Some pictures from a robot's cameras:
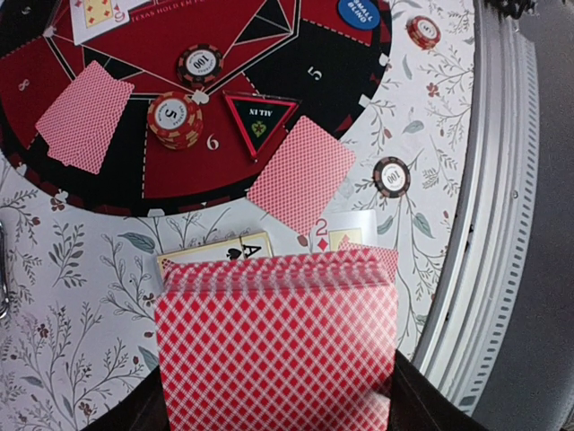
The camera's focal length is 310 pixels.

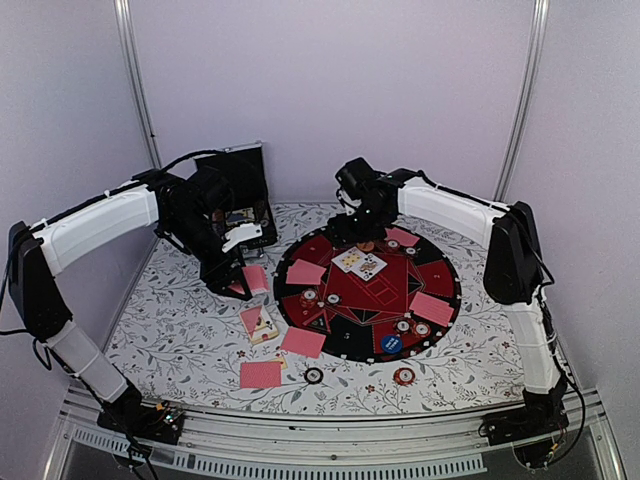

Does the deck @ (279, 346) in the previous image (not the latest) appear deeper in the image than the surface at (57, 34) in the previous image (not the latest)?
no

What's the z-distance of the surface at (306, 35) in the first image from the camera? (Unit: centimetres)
26.7cm

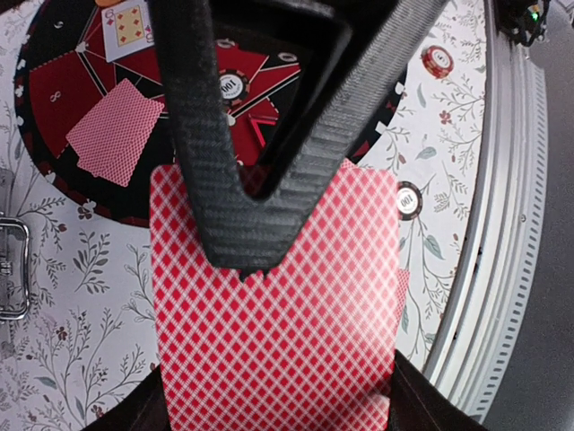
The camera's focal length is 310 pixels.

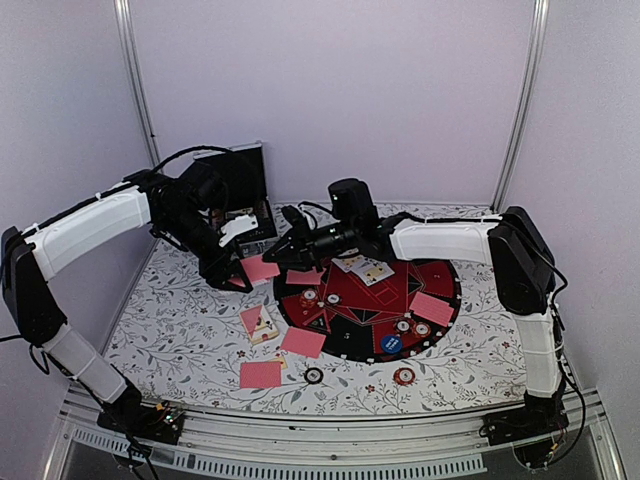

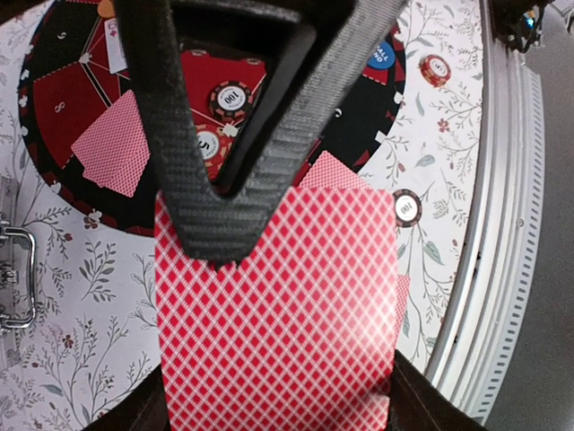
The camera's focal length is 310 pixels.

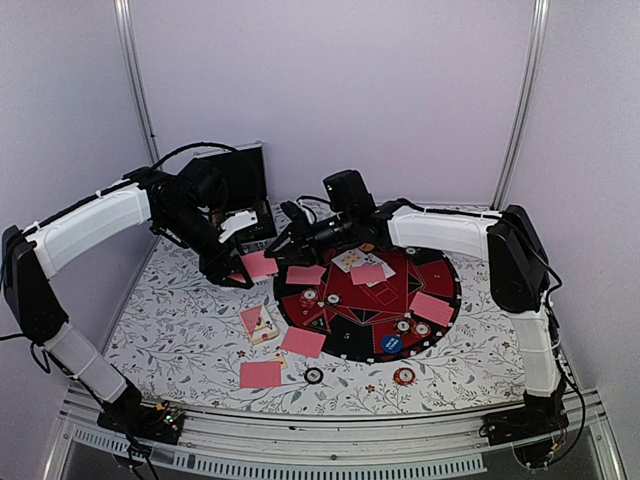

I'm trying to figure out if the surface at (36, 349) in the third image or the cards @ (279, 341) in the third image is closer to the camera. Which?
the cards @ (279, 341) in the third image

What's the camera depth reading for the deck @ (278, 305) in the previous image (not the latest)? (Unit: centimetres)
7.2cm

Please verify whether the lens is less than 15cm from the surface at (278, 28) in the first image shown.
no

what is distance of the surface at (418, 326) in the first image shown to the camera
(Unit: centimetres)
27.9cm

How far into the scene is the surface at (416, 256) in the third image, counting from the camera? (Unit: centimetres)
28.7cm

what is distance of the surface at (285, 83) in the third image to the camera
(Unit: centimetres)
28.5cm

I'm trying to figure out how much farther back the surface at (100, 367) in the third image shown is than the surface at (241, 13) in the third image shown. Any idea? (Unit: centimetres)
17.2cm

